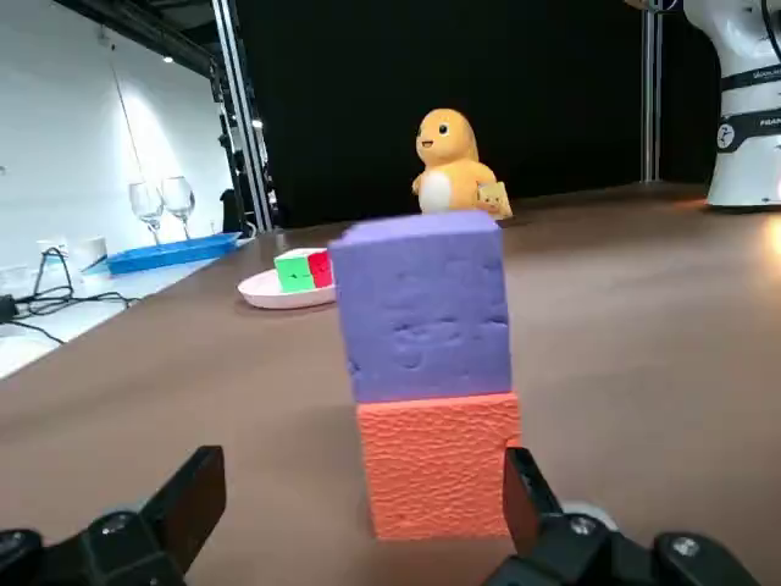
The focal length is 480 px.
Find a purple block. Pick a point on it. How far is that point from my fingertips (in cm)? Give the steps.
Where the fingertips would meet: pixel (367, 453), depth: about 15.6 cm
Purple block: pixel (421, 299), depth: about 16.5 cm
Ahead = object depth - fingertip depth = 16.5 - 15.6 = 0.9 cm
Right of the fingertips: about 1.8 cm
Down from the fingertips: about -5.1 cm
Straight-line distance = sqrt(ahead^2 + right^2 + down^2) = sqrt(0.9^2 + 1.8^2 + (-5.1)^2) = 5.5 cm
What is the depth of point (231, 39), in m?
1.26
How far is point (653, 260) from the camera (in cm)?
54.2
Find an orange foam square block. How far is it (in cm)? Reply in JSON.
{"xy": [432, 451], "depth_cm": 17.8}
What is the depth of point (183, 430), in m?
0.30
